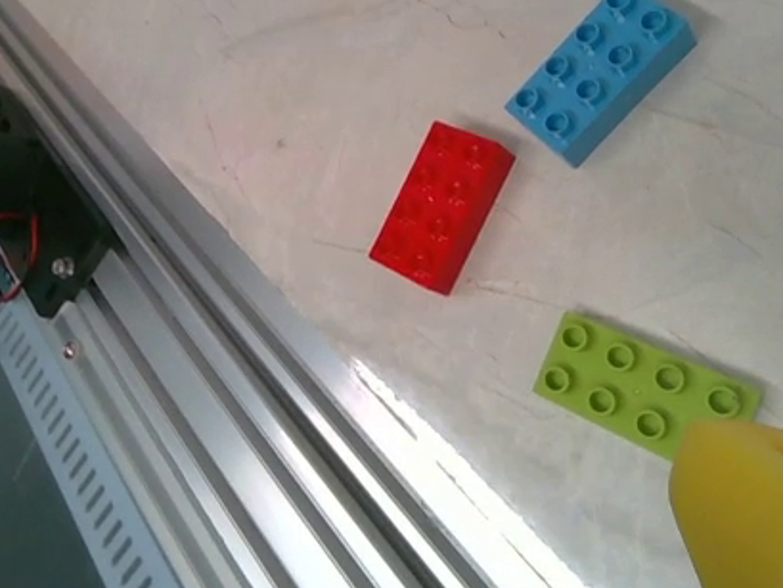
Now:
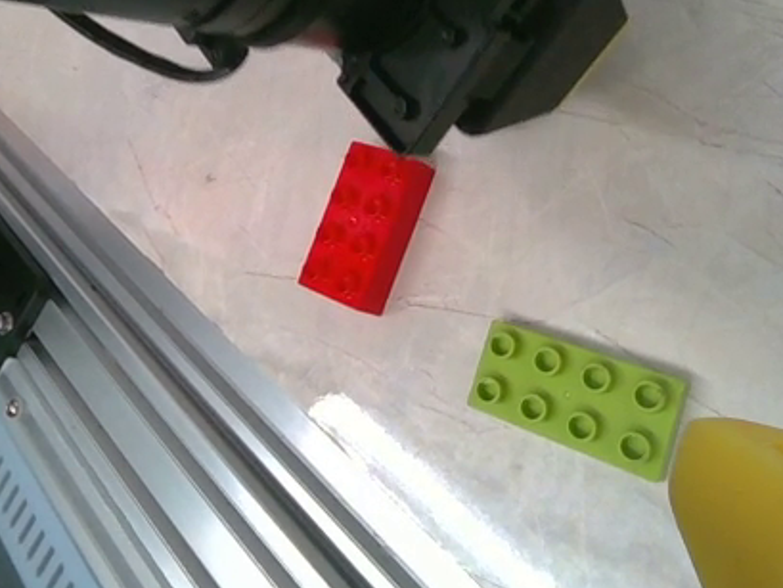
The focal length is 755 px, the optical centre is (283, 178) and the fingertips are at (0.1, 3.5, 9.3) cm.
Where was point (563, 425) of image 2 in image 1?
[630, 421]
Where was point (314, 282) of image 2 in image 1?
[386, 258]
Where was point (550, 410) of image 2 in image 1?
[618, 405]
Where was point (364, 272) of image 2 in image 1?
[437, 253]
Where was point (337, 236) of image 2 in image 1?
[413, 214]
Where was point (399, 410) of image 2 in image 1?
[460, 390]
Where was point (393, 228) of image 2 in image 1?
[469, 211]
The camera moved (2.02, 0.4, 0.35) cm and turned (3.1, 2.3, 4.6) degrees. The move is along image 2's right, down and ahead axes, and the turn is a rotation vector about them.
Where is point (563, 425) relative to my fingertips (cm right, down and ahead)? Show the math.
In image 1: (630, 421)
Lens distortion: small
Corrected for the turn = (630, 421) rotated by (-3.1, -2.3, -4.6) degrees = (620, 434)
Disparity in x = 620 - 563 = 57 px
Pixels from centre = 620 - 283 = 337 px
Depth = (focal length × move right - pixels from centre × move ahead) / disparity = (755 × 2.02 - 337 × 0.35) / 57 = (1525.1 - 117.95) / 57 = 1407.15 / 57 = 24.7 cm
Right of the camera = (x - centre x) × depth / focal length = (563 - 283) × 24.7 / 755 = 9.2 cm
Down from the camera = (y - centre y) × depth / focal length = (425 - 178) × 24.7 / 755 = 8.1 cm
From the fingertips = (right, down, depth) - fingertips = (9.2, 8.1, 24.7) - (0.1, 3.5, 9.3) = (9.1, 4.6, 15.4) cm
Would closing now pinch that exact spot? no
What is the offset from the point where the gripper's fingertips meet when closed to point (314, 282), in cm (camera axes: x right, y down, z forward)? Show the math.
In image 1: (386, 258)
Lens distortion: small
Corrected for the turn = (386, 258) rotated by (-3.1, -2.3, -4.6) degrees = (364, 292)
Disparity in x = 364 - 314 = 50 px
Pixels from centre = 364 - 283 = 81 px
Depth = (focal length × move right - pixels from centre × move ahead) / disparity = (755 × 2.02 - 81 × 0.35) / 50 = (1525.1 - 28.35) / 50 = 1496.75 / 50 = 29.9 cm
Right of the camera = (x - centre x) × depth / focal length = (314 - 283) × 29.9 / 755 = 1.2 cm
Down from the camera = (y - centre y) × depth / focal length = (282 - 178) × 29.9 / 755 = 4.1 cm
From the fingertips = (right, down, depth) - fingertips = (1.2, 4.1, 29.9) - (0.1, 3.5, 9.3) = (1.1, 0.6, 20.6) cm
Would closing now pinch that exact spot? no
